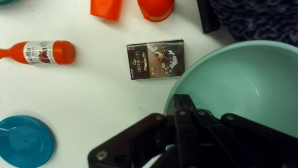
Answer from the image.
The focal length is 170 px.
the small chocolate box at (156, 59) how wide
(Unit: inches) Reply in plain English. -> The small chocolate box at (156, 59) is approximately 1.9 in in width.
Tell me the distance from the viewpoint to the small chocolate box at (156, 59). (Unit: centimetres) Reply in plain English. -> From the viewpoint of this photo, the small chocolate box at (156, 59) is 22.6 cm away.
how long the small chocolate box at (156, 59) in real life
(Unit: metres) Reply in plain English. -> The longest measurement of the small chocolate box at (156, 59) is around 0.074 m.
